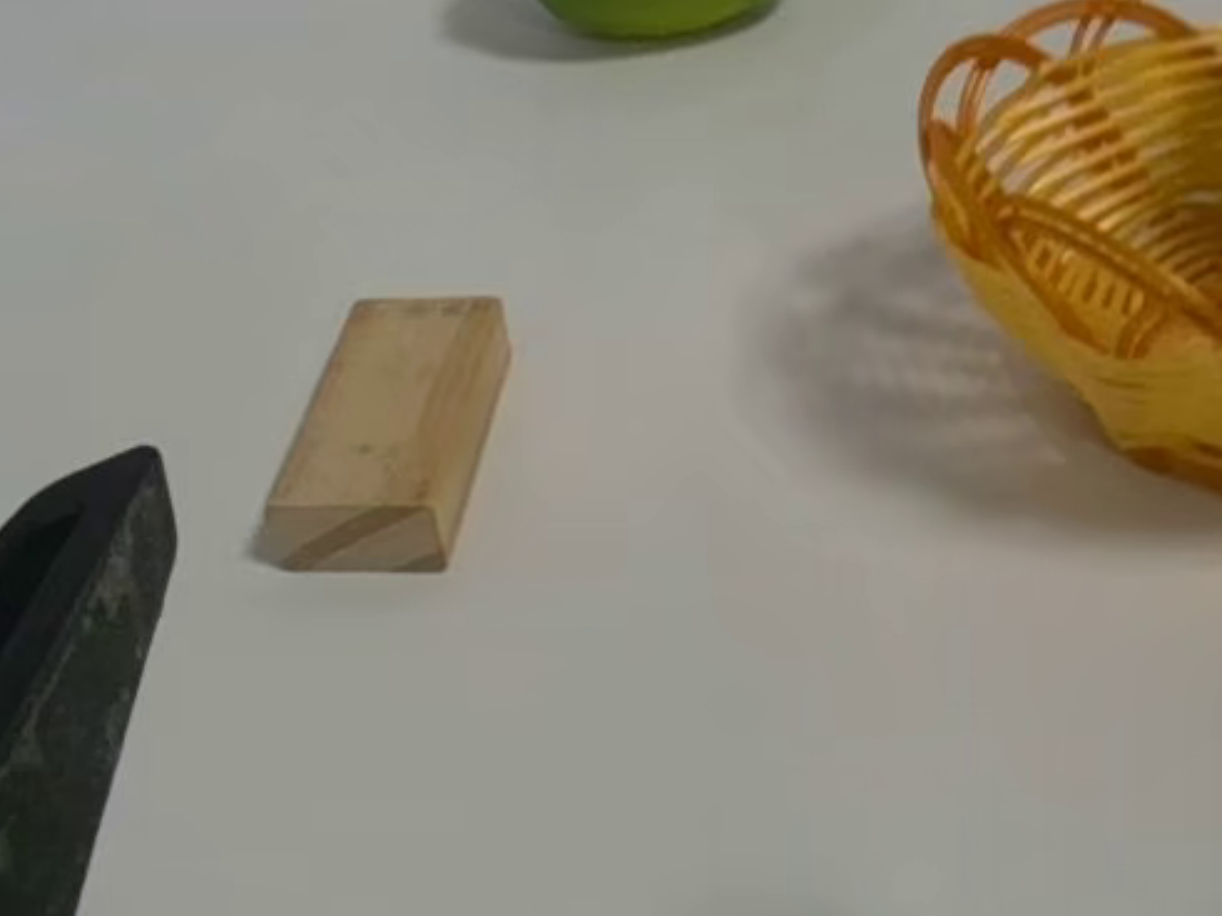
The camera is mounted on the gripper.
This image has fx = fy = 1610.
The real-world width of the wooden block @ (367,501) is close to 3.2cm.
